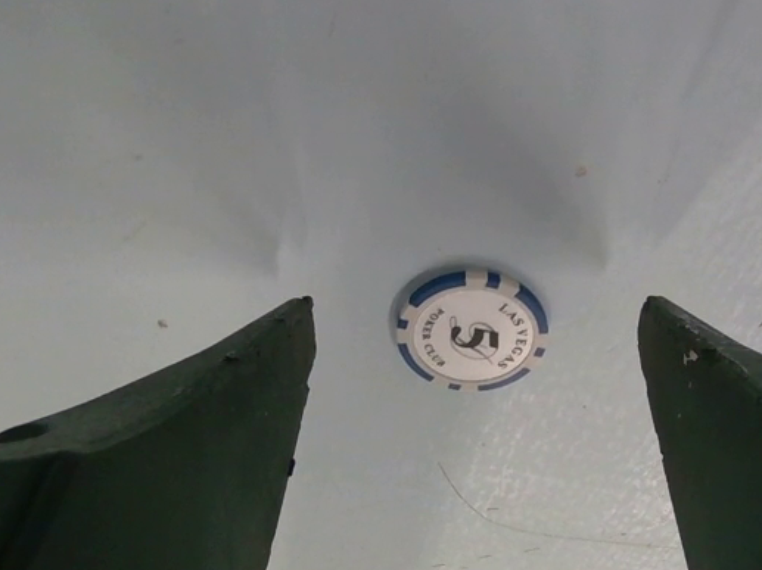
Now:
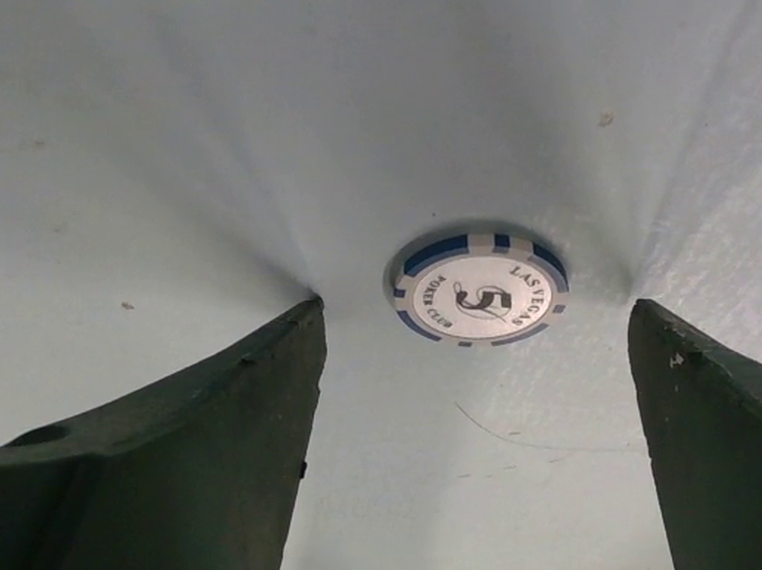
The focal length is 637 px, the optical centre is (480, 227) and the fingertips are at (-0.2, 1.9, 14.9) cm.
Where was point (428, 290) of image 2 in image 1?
[427, 323]
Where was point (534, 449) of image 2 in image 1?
[510, 533]
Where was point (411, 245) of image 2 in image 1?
[418, 278]
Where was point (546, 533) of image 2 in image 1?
out of view
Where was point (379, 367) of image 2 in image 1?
[374, 410]
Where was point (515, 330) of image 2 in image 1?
[500, 374]
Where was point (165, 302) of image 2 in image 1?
[197, 323]
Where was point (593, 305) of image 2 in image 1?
[569, 355]
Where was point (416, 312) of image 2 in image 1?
[414, 347]
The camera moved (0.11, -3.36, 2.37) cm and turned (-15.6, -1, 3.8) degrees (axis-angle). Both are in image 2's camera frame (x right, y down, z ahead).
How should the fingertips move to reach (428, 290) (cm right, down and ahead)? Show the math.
In image 1: (427, 323)
Lens distortion: small
With the camera's turn undone = (427, 323) rotated by (15.6, 1, -3.8) degrees = (439, 151)
Shift in y = 151 − 290 = -139 px
Pixels from centre = 151 − 227 = -76 px
Depth = (focal length × move down − pixels from centre × move ahead) ÷ shift = (637 × (-3.36) − (-76) × 2.37) ÷ (-139) = (-2140.32 − (-180.12)) ÷ (-139) = -1960.2 ÷ (-139) = 14.1 cm
Right of the camera = (x − centre x) × depth ÷ focal length = (428 − 480) × 14.1 ÷ 637 = -1.2 cm
Down from the camera = (y − centre y) × depth ÷ focal length = (290 − 227) × 14.1 ÷ 637 = 1.4 cm
From the fingertips = (right, down, depth) − fingertips = (-1.2, 1.4, 14.1) − (-0.2, 1.9, 14.9) = (-1.0, -0.5, -0.8) cm
Would closing now pinch that exact spot? yes
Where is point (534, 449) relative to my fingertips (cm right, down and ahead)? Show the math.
In image 1: (510, 533)
Lens distortion: small
With the camera's turn undone = (510, 533) rotated by (15.6, 1, -3.8) degrees = (531, 338)
Shift in y = 338 − 449 = -111 px
Pixels from centre = 338 − 227 = 111 px
Depth = (focal length × move down − pixels from centre × move ahead) ÷ shift = (637 × (-3.36) − 111 × 2.37) ÷ (-111) = (-2140.32 − 263.07) ÷ (-111) = -2403.39 ÷ (-111) = 21.7 cm
Right of the camera = (x − centre x) × depth ÷ focal length = (534 − 480) × 21.7 ÷ 637 = 1.8 cm
Down from the camera = (y − centre y) × depth ÷ focal length = (449 − 227) × 21.7 ÷ 637 = 7.6 cm
From the fingertips = (right, down, depth) − fingertips = (1.8, 7.6, 21.7) − (-0.2, 1.9, 14.9) = (2.0, 5.7, 6.8) cm
Would closing now pinch that exact spot? no
